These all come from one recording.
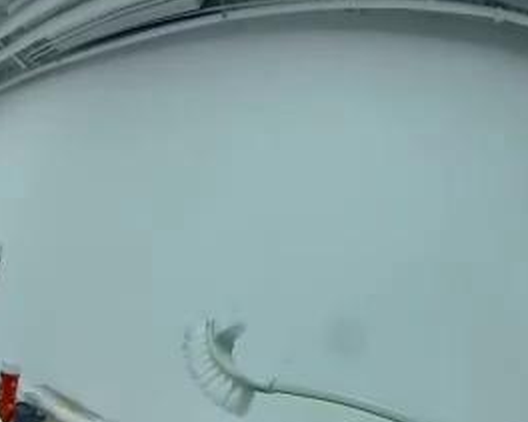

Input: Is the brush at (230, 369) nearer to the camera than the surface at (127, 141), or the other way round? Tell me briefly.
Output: That's the brush at (230, 369).
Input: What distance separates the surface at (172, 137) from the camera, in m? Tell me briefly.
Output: Estimated at 1.336 meters.
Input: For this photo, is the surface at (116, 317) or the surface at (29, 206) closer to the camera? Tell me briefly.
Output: The surface at (116, 317), I think.
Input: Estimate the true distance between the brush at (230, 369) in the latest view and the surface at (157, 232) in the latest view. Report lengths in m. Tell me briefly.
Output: ~0.965 meters
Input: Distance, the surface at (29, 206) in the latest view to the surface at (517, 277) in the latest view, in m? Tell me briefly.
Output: Roughly 2.190 meters in a straight line.
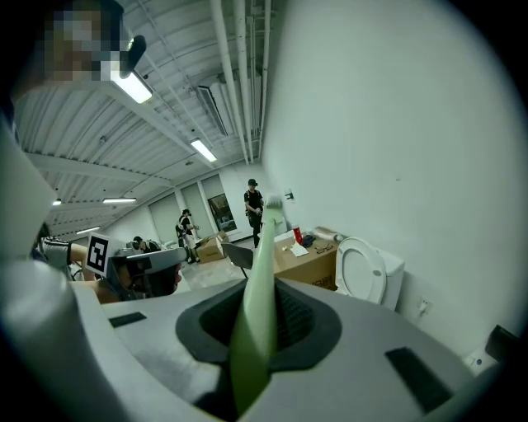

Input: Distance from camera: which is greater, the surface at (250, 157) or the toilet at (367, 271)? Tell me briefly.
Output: It's the surface at (250, 157).
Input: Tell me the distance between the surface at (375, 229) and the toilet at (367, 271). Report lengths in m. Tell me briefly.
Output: I get 0.297 meters.
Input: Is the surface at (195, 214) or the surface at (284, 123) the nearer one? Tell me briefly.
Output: The surface at (284, 123) is nearer the lens.
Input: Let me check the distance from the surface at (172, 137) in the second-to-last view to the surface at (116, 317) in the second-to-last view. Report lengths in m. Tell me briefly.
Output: That's roughly 0.786 meters.
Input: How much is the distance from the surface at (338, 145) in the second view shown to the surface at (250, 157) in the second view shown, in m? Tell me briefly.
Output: About 3.216 meters.
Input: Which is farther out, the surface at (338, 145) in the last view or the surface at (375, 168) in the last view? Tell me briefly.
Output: The surface at (338, 145) in the last view is the more distant one.
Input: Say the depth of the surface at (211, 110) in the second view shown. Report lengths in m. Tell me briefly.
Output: 1.455 meters, roughly.
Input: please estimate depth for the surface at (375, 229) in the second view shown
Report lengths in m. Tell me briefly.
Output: Its depth is about 0.602 meters.
